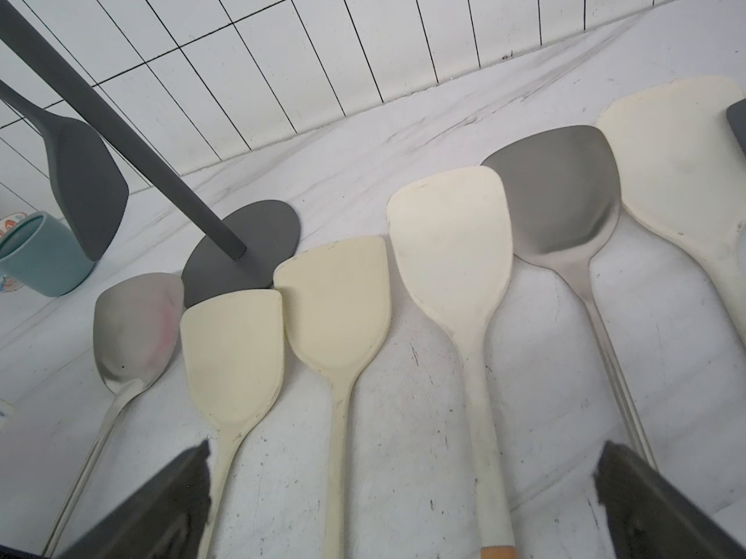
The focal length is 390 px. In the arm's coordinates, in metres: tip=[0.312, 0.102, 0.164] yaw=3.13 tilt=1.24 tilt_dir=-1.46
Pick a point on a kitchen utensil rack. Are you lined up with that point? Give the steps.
Kitchen utensil rack: pixel (102, 119)
Where the gripper would land, going straight down: (497, 552)
Gap right in the picture ≈ -0.225 m
Gap up in the picture ≈ 0.229 m
Picture right, in the arm's axes = (cos(yaw), sin(yaw)) = (cos(3.13), sin(3.13)) = (-1.000, 0.012)
Picture up, in the arm's axes = (-sin(yaw), cos(yaw)) = (-0.012, -1.000)
Move = gap right × picture right + gap up × picture up = -0.225 × (-1.000, 0.012) + 0.229 × (-0.012, -1.000) = (0.222, -0.232) m
Target = tip + move = (0.312, 0.102) + (0.222, -0.232) = (0.534, -0.130) m
Distance to move = √(0.222² + (-0.232)²) = 0.321 m
Lined up (within 0.02 m)? 0.321 ≥ 0.02, so no
